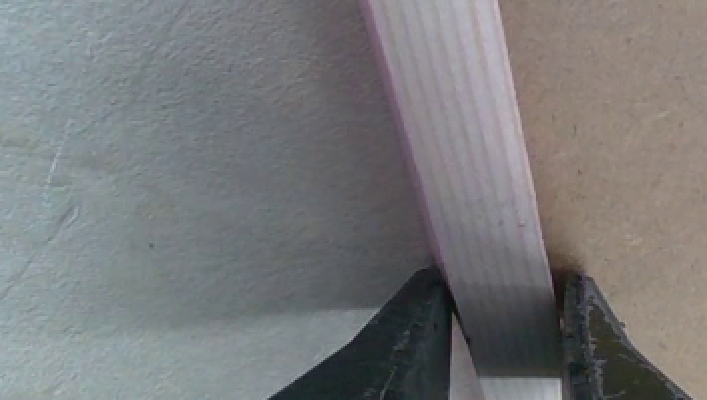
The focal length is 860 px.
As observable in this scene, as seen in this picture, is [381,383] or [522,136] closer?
[381,383]

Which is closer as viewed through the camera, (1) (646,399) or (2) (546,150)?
(1) (646,399)

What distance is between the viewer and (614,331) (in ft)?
0.36

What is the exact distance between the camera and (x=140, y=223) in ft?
0.44

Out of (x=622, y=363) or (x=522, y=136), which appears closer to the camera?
(x=622, y=363)

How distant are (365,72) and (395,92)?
1.0 cm

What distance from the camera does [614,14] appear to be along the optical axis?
0.375ft

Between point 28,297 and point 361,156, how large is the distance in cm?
5.2

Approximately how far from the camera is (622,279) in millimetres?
147

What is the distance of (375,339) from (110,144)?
0.04 metres

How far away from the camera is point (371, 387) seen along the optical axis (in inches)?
3.75

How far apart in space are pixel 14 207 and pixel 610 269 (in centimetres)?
9.1

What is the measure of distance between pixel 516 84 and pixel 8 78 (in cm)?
6.5

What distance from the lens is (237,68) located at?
12.1 cm

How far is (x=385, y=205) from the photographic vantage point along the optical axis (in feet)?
0.45

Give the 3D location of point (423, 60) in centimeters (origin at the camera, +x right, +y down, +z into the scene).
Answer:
(0.9, -1.8, 11.2)

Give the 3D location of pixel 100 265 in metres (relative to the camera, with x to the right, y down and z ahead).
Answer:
(-0.036, 0.009, 0.137)

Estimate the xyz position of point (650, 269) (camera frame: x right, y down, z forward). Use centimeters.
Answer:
(5.2, 1.3, 14.6)

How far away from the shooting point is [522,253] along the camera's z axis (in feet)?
0.43

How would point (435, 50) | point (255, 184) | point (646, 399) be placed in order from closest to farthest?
1. point (646, 399)
2. point (435, 50)
3. point (255, 184)

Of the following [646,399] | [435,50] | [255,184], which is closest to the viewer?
[646,399]

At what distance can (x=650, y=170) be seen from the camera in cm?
13.2
